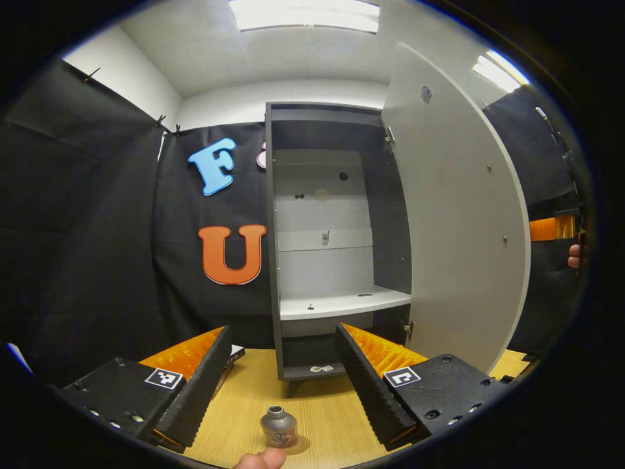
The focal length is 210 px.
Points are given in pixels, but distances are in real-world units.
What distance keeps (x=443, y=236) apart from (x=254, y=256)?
690 millimetres

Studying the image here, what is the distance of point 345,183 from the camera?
742 millimetres

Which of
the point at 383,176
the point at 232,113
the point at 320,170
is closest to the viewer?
the point at 383,176

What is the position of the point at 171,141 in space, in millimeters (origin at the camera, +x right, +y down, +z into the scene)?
(-760, -598, 852)

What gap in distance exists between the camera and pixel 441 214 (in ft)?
1.213

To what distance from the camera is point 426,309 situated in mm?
402

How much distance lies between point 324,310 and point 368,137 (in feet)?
1.982

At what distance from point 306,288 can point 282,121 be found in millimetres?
593

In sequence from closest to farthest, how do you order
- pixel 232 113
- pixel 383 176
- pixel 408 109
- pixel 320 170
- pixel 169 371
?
pixel 169 371
pixel 408 109
pixel 383 176
pixel 320 170
pixel 232 113

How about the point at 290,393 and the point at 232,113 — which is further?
the point at 232,113

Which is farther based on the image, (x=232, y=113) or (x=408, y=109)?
(x=232, y=113)

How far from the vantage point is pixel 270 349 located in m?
0.747

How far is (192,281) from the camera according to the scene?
76.7 cm

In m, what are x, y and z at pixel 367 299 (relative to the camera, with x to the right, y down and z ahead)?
(0.147, 0.190, 0.508)

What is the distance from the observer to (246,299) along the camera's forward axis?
793mm

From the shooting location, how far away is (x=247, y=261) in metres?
0.820

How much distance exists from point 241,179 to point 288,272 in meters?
0.556

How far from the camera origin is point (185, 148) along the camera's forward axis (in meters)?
0.881

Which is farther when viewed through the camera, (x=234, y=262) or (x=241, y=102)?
(x=241, y=102)

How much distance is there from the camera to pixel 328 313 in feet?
1.370

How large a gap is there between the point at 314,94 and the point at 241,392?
2.115 metres

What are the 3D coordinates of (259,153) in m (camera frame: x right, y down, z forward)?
(-0.258, -0.469, 0.958)

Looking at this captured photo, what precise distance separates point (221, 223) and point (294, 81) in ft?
5.335
